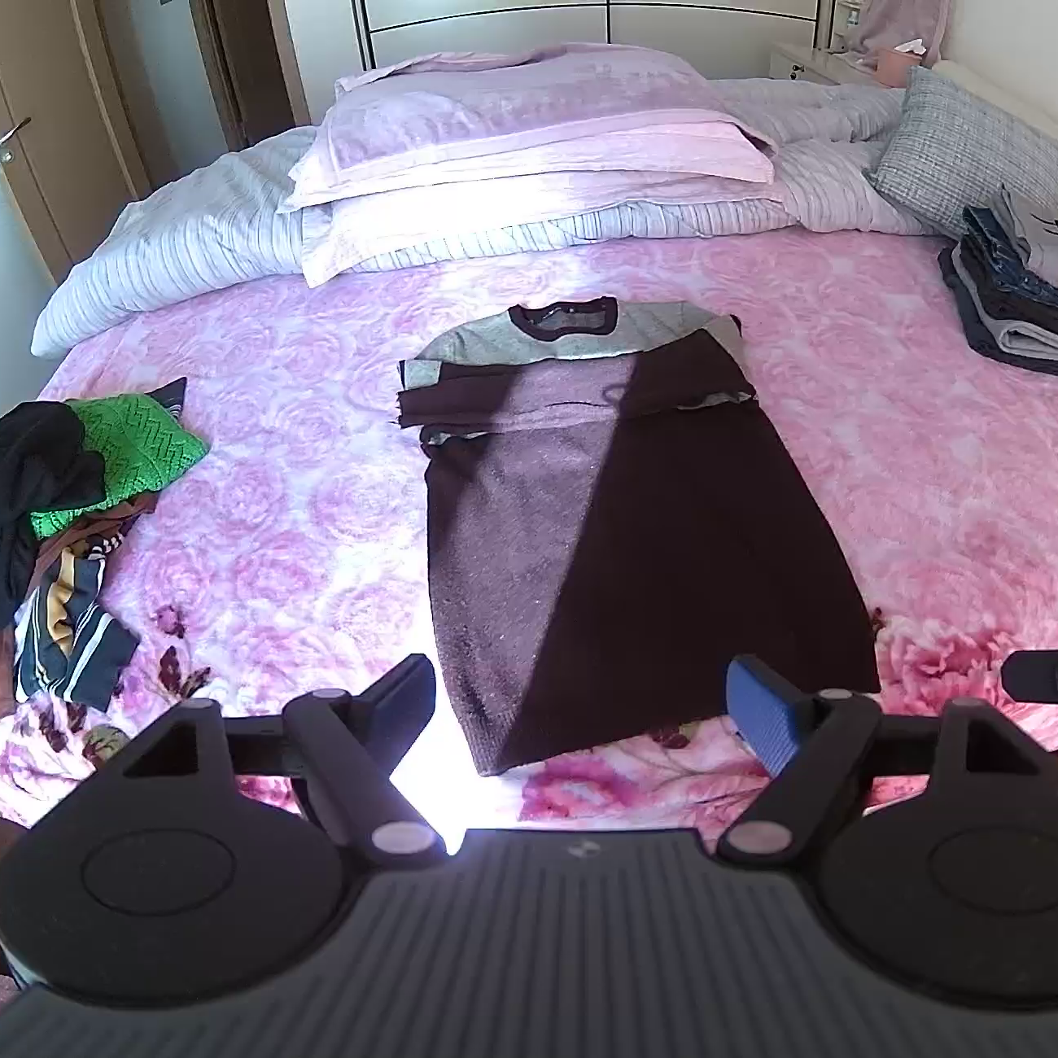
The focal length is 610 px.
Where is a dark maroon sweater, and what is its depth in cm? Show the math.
Pixel: (617, 530)
Opposite edges: (427, 579), (811, 494)
Apparent span = sqrt((811 - 427)^2 + (579 - 494)^2) = 393 px
Real span ≈ 38.8 cm
Depth = focal length * real span / apparent span = 610 * 38.8 / 393 = 60.2 cm
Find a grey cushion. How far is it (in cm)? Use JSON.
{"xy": [967, 155], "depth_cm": 78.6}
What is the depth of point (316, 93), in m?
1.713
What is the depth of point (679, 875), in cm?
5.6
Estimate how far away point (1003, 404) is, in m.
0.686
